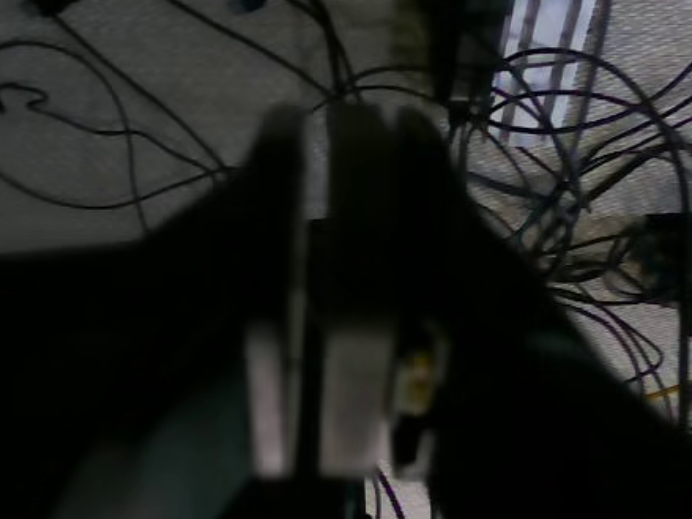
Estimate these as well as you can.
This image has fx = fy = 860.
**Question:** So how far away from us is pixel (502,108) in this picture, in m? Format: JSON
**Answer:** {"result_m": 0.763}

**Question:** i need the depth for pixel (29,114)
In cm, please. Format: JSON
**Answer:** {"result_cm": 76.6}

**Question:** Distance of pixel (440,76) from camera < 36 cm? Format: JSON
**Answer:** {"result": false}

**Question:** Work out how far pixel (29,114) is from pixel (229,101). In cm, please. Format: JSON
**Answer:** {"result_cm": 18.4}

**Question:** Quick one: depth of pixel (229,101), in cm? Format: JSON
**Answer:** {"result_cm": 75.6}

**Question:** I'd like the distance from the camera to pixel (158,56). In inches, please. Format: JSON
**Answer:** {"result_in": 28.5}

